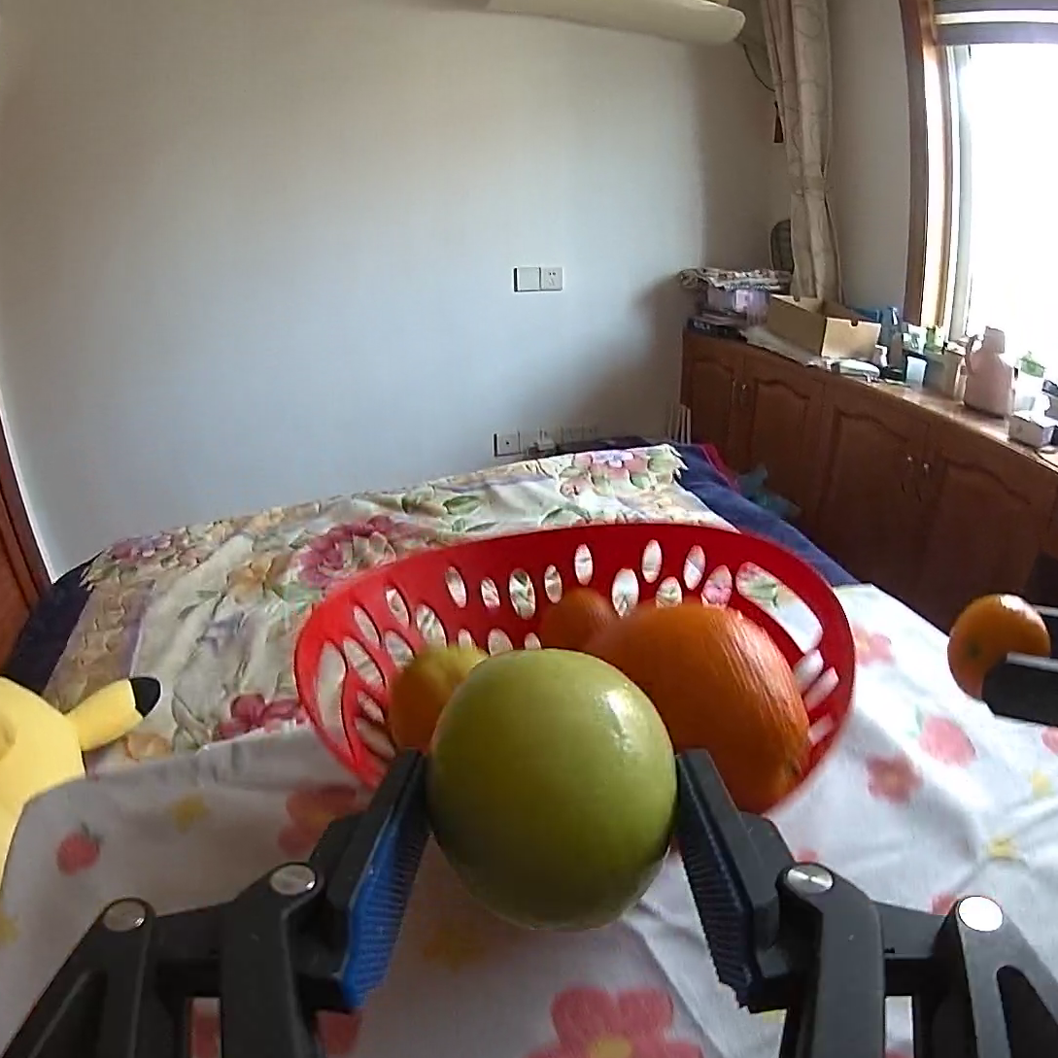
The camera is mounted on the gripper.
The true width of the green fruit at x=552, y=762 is 4.4 cm.
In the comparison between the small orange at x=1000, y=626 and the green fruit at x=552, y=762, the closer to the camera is the green fruit.
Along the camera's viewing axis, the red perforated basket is 35.6 cm out.
